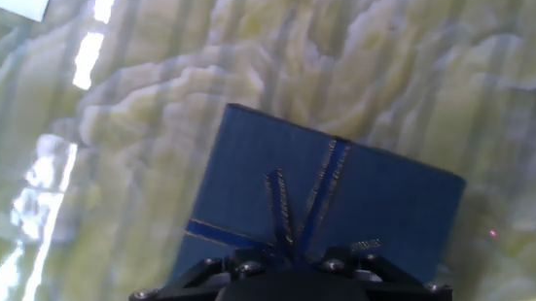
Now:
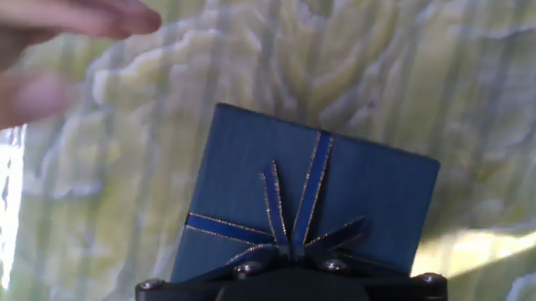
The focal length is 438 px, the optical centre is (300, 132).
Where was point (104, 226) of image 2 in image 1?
[76, 278]
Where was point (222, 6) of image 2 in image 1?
[225, 42]
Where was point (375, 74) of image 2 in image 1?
[388, 121]
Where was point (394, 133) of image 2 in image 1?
hidden
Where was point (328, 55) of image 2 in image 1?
[336, 100]
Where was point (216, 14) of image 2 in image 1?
[218, 50]
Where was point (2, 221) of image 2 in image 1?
out of view
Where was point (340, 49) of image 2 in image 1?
[350, 93]
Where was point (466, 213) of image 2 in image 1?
[492, 293]
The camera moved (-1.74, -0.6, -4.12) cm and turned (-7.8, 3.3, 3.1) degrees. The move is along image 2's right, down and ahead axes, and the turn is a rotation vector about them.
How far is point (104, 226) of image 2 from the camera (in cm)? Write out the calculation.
Same point in image 1: (76, 278)
Lens distortion: small
With the camera's turn undone = (76, 278) rotated by (7.8, -3.3, -3.1) degrees = (59, 230)
Parallax in x = 59 - 104 = -45 px
Pixels from centre = 59 - 300 = -241 px
Depth = (focal length · move right - pixels from centre · move ahead) / parallax = (438 · (-1.74) - (-241) · (-4.12)) / (-45) = (-762.12 - 992.92) / (-45) = -1755.04 / (-45) = 39.0 cm
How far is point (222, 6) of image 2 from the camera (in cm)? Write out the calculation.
Same point in image 1: (225, 42)
Lens distortion: small
With the camera's turn undone = (225, 42) rotated by (7.8, -3.3, -3.1) degrees = (189, -19)
Parallax in x = 189 - 222 = -33 px
Pixels from centre = 189 - 300 = -111 px
Depth = (focal length · move right - pixels from centre · move ahead) / parallax = (438 · (-1.74) - (-111) · (-4.12)) / (-33) = (-762.12 - 457.32) / (-33) = -1219.44 / (-33) = 37.0 cm
